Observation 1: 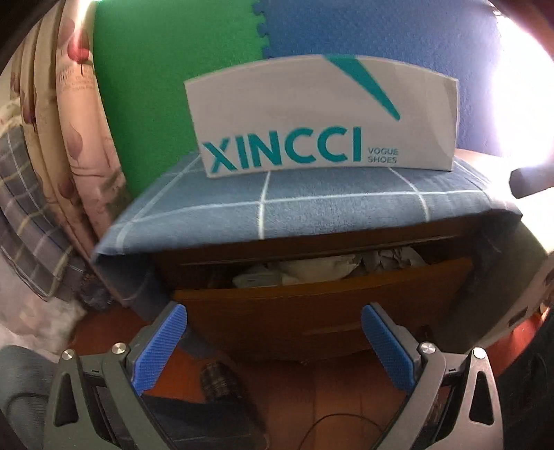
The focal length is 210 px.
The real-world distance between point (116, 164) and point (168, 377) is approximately 27.3 in.
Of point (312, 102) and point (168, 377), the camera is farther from point (168, 377).
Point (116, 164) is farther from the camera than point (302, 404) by 6.8 in.
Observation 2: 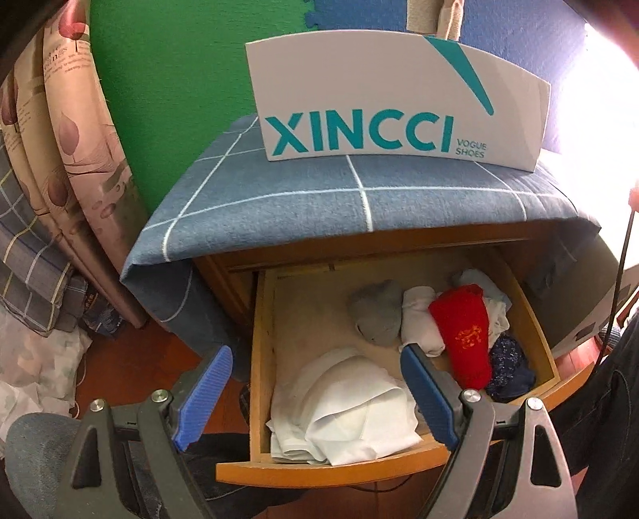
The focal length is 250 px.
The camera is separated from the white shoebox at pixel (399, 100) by 5.9 in.
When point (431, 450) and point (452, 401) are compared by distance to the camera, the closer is point (452, 401).
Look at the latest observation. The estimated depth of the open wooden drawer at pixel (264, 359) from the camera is 10.1 in.
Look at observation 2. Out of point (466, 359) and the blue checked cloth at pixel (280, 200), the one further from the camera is point (466, 359).
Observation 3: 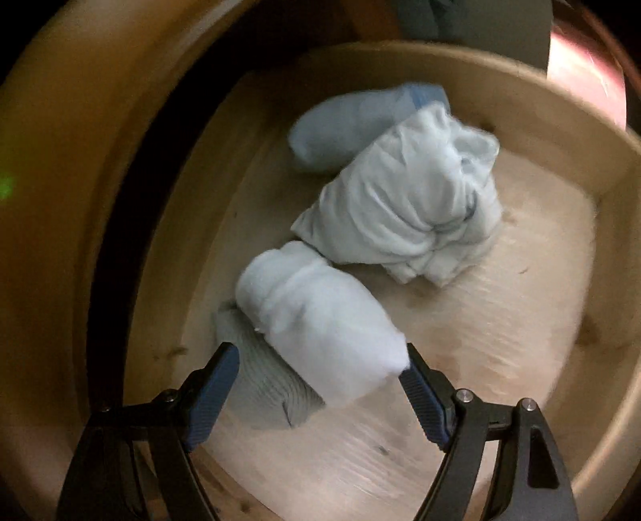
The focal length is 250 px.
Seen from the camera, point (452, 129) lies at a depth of 3.4 in.
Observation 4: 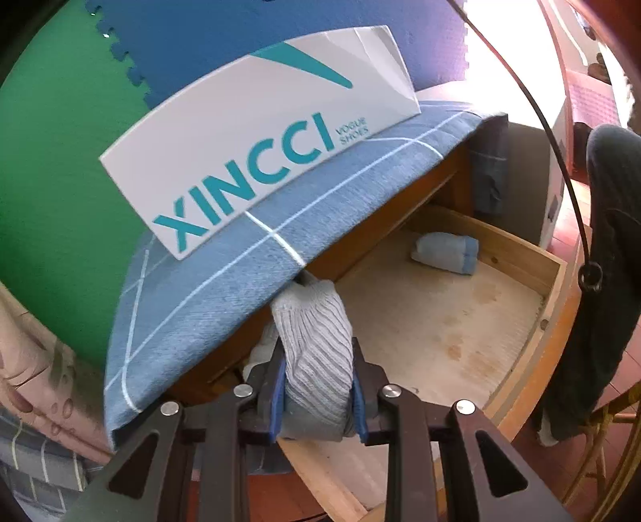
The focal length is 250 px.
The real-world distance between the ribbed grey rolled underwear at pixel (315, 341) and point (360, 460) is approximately 8.8 in.
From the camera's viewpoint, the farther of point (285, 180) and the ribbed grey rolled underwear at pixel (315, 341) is point (285, 180).
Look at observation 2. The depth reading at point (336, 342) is 12.5 in.
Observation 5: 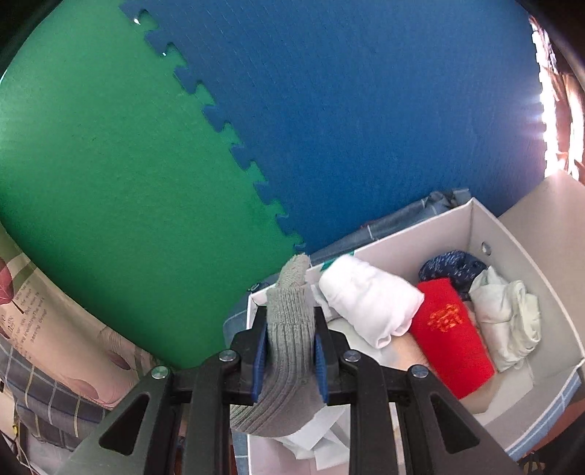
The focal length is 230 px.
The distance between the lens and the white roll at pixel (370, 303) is 7.0 in.
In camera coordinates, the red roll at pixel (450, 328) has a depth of 5.7 in.
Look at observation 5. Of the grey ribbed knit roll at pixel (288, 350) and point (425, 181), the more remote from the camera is point (425, 181).
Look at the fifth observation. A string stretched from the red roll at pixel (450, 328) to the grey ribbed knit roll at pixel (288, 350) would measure 5.8 in.
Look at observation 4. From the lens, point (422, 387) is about 9.4 in away.
